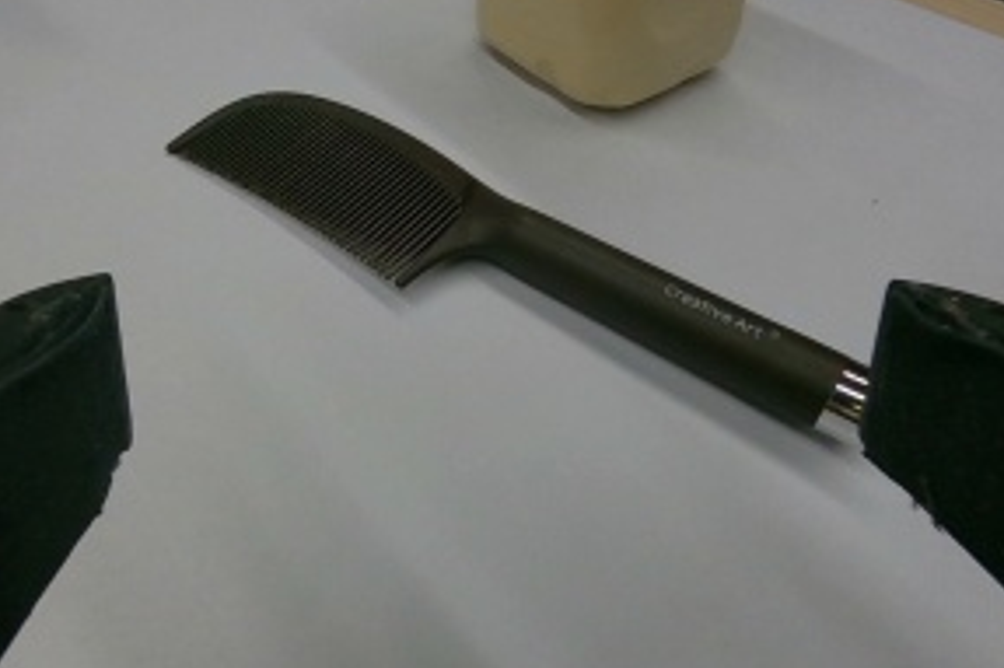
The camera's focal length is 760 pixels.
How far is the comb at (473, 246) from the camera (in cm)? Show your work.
Actual span: about 20.8 cm
Endpoints: (209, 112), (815, 419)
Span in pixels = sqrt((815 - 209)^2 + (419 - 112)^2) = 679 px
Distance from the camera = focal length * actual span / span in pixels = 760 * 20.8 / 679 = 23.3 cm
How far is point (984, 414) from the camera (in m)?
0.08
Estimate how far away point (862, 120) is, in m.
0.28
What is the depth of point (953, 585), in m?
0.16
